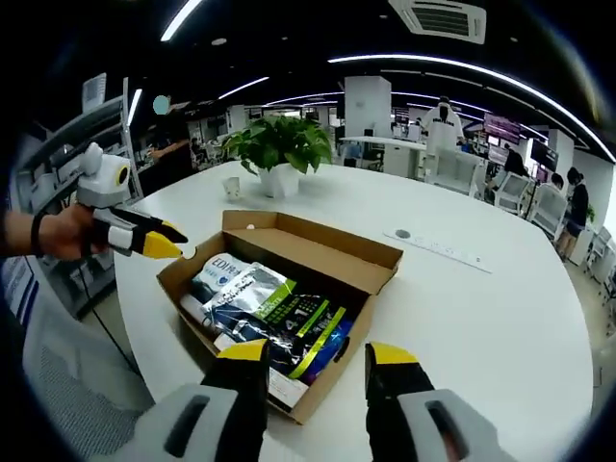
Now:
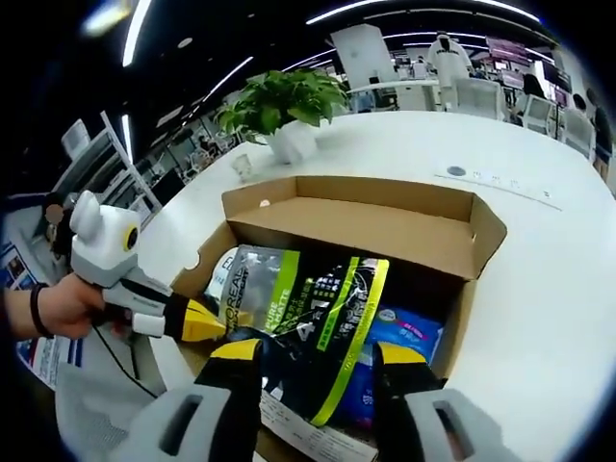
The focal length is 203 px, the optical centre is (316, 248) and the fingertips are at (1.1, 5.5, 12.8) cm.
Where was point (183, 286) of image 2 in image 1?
[180, 269]
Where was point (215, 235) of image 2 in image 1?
[211, 239]
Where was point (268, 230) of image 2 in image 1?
[250, 245]
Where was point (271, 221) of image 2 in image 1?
[257, 241]
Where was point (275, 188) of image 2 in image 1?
[261, 217]
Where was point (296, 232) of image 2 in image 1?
[271, 250]
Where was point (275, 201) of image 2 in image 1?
[258, 227]
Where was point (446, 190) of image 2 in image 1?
[382, 246]
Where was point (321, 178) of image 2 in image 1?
[296, 219]
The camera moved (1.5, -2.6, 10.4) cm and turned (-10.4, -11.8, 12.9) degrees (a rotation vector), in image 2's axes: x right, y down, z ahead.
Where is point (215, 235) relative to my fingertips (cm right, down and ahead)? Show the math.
Same point in image 1: (211, 239)
Lens distortion: too large to triangulate
Depth ≈ 25.5 cm
Right of the camera ≈ -14.0 cm
Down from the camera ≈ -1.8 cm
From the fingertips = (right, down, depth) − fingertips = (-14.0, -1.8, 25.5) − (1.1, 5.5, 12.8) = (-15.1, -7.3, 12.7) cm
If I closed now, would that point be between the fingertips? no
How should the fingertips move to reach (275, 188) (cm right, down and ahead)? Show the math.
Same point in image 1: (261, 217)
Lens distortion: too large to triangulate
Depth ≈ 32.9 cm
Right of the camera ≈ -6.9 cm
Down from the camera ≈ -10.2 cm
From the fingertips = (right, down, depth) − fingertips = (-6.9, -10.2, 32.9) − (1.1, 5.5, 12.8) = (-8.0, -15.7, 20.1) cm
If I closed now, would that point be between the fingertips? no
